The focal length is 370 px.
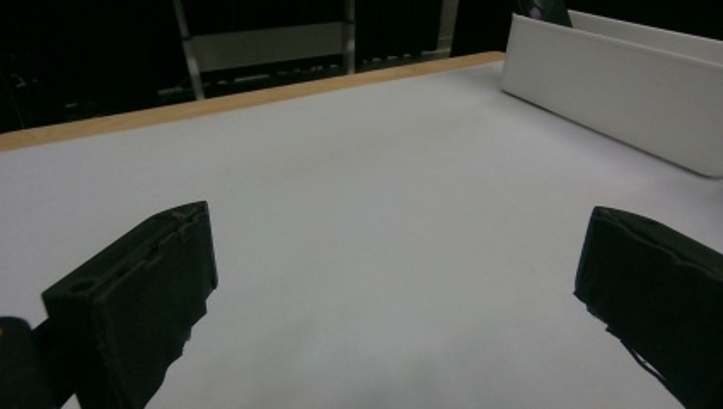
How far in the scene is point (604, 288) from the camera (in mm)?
82

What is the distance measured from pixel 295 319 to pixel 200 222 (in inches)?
5.58

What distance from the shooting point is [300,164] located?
1.112 feet

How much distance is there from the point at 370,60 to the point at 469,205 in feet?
7.777

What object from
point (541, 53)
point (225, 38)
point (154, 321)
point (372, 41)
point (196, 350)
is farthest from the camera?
point (372, 41)

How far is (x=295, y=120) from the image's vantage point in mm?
411

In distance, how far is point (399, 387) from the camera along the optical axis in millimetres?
181

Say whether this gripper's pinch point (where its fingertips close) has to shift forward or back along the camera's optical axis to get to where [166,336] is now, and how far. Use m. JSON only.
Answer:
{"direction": "back", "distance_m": 0.044}

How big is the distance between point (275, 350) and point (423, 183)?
18.7 centimetres

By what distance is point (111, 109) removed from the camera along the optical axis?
1.658 meters

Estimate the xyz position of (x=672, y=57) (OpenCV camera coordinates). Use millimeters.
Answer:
(277, -132, 328)

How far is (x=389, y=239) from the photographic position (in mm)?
264

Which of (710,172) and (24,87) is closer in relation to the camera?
(710,172)

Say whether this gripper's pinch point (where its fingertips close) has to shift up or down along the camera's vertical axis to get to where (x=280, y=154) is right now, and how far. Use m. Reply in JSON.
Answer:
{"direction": "up", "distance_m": 0.056}

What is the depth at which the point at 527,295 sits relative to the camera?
0.228 meters

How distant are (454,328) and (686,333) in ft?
0.493

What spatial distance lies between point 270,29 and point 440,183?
5.288ft

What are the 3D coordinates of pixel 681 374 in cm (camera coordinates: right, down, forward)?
(5.8, 3.1, 6.7)

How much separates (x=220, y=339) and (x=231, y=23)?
1.728m

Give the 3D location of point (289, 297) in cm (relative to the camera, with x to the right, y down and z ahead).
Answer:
(-4.3, 5.5, 22.1)

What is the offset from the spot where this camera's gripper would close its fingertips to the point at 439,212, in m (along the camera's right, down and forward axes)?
(0.051, -0.002, 0.176)

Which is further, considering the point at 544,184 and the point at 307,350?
the point at 544,184

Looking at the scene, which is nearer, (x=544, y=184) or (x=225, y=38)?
(x=544, y=184)

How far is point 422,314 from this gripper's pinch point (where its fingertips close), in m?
0.119

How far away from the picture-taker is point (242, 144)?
366 mm

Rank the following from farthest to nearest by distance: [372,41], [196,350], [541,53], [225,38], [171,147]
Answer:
[372,41] → [225,38] → [541,53] → [171,147] → [196,350]

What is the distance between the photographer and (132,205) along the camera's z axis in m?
0.283
